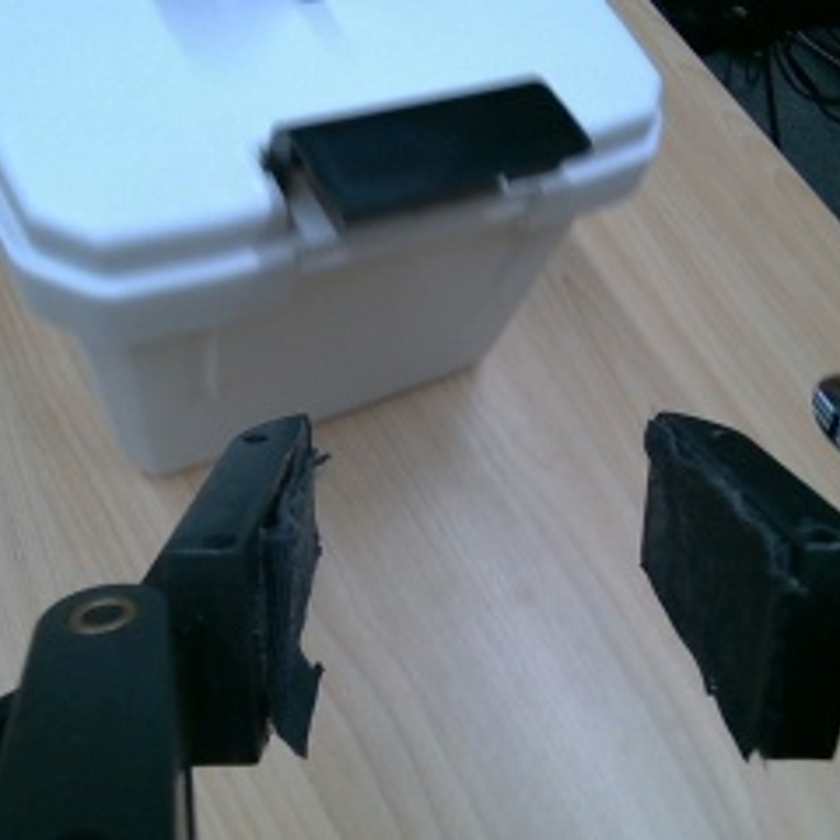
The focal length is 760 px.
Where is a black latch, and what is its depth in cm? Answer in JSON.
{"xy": [393, 162], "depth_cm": 17.4}
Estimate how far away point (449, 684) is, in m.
0.27
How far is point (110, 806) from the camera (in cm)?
4.7
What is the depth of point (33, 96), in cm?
17.3
